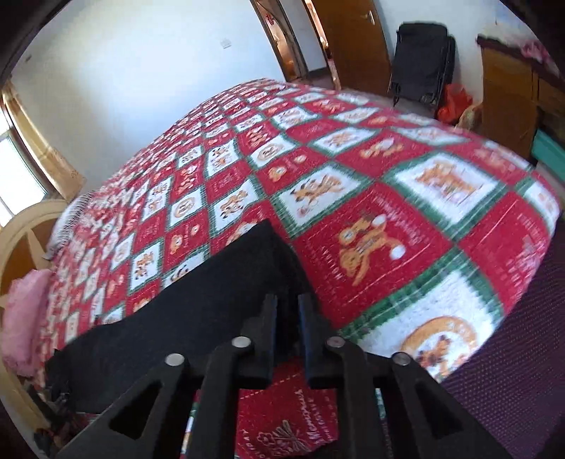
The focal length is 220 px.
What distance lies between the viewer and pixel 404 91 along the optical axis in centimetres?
133.2

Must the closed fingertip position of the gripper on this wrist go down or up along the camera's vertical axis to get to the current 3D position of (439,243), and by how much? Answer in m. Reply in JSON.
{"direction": "up", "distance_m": 0.036}

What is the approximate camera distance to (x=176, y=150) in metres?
0.654

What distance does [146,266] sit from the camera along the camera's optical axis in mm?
317

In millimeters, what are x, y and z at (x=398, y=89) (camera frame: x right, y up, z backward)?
(1018, 1373, -1379)

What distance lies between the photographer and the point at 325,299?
134 mm

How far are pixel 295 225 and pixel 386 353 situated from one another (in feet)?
0.465

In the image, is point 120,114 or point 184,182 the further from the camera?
point 120,114

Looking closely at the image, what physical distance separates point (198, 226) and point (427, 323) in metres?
0.316

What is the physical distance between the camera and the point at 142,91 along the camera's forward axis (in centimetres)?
146.1

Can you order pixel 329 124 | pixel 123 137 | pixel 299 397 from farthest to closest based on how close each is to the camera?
pixel 123 137 > pixel 329 124 > pixel 299 397

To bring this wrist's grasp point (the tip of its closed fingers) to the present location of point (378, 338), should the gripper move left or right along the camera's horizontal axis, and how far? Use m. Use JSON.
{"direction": "right", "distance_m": 0.048}

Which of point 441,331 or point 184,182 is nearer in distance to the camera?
point 441,331

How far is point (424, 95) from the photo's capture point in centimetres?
116.7

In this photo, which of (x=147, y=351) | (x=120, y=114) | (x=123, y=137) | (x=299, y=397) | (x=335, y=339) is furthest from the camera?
(x=123, y=137)

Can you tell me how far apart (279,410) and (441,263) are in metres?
0.127

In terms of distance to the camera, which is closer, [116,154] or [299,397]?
[299,397]

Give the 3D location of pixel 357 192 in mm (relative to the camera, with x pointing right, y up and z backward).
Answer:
(67, 47, -188)

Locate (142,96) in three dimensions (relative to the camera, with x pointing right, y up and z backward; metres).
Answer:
(-1.472, 1.517, -1.503)

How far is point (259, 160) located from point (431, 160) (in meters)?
0.287

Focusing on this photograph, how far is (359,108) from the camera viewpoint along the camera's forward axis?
1.280 ft

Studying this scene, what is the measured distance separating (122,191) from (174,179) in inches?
17.41

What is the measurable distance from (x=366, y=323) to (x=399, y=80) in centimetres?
212.6

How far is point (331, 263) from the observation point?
151mm

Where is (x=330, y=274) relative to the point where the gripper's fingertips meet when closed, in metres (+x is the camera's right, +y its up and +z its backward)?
(0.030, 0.015, -0.016)

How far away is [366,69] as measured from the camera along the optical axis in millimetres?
1712

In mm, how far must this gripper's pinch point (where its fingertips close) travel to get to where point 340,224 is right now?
80
